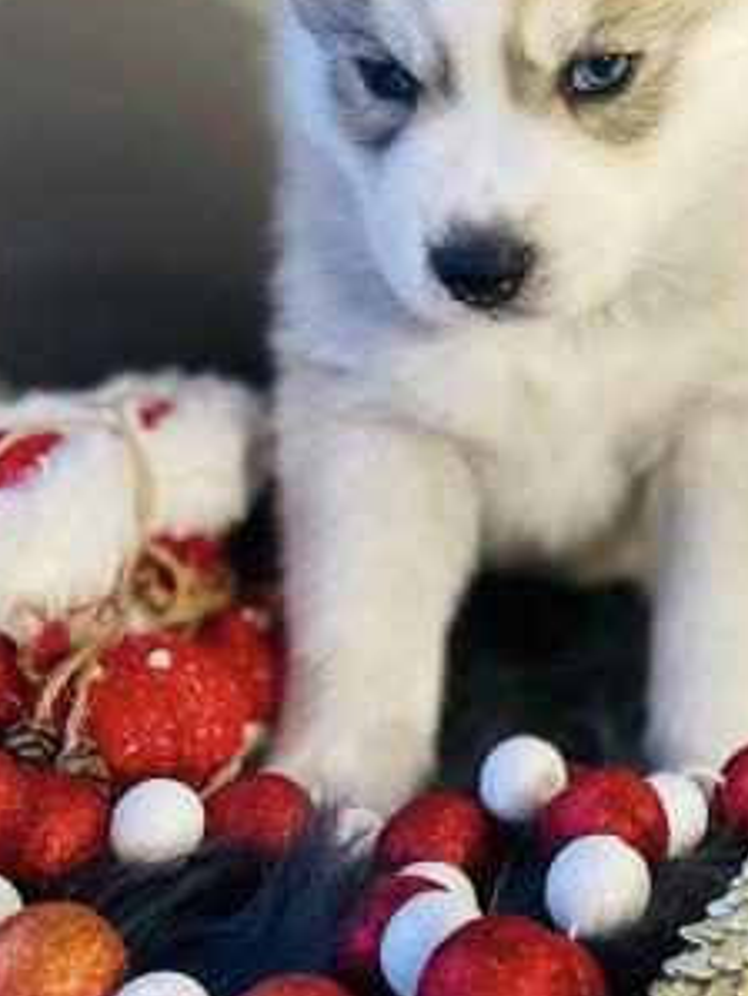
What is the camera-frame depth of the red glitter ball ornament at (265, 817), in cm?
33.3
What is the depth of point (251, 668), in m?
0.424
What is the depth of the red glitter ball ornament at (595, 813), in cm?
32.5
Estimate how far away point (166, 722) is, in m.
0.358
